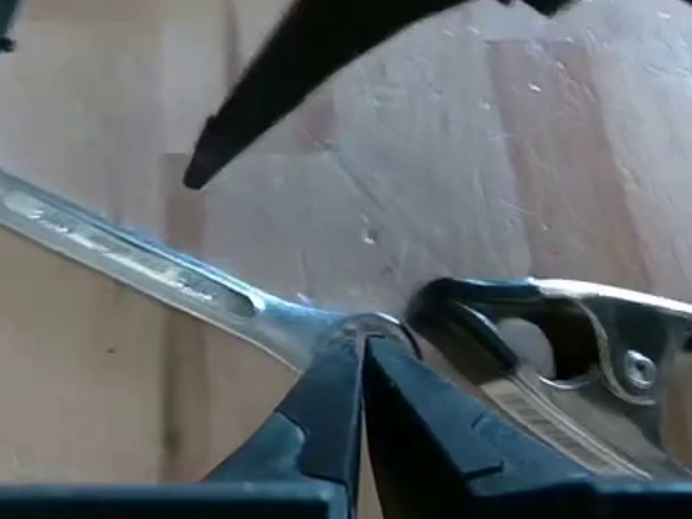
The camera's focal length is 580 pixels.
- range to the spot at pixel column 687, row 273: 0.148 m
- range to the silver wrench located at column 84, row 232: 0.129 m
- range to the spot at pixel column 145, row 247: 0.130 m
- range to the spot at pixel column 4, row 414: 0.113 m
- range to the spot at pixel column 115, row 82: 0.143 m
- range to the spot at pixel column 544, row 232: 0.146 m
